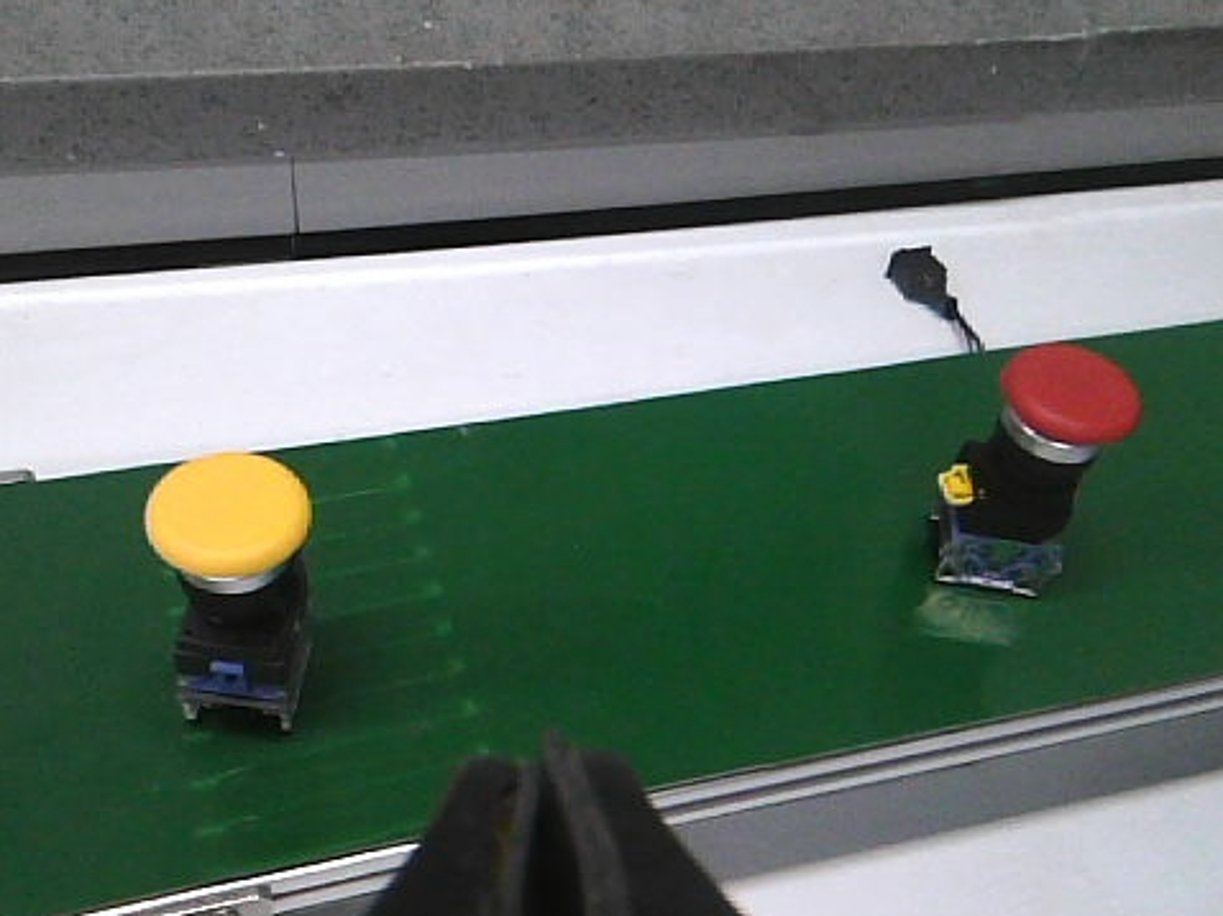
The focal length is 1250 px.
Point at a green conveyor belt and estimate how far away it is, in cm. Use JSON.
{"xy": [679, 582], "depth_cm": 38.7}
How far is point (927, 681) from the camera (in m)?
0.370
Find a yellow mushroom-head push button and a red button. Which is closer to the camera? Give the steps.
Yellow mushroom-head push button: pixel (231, 515), depth ≈ 29.3 cm
Red button: pixel (1073, 395), depth ≈ 34.6 cm
Compare the depths: 29.3 < 34.6
Answer: yellow mushroom-head push button
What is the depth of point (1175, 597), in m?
0.398
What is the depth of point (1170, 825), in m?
0.426
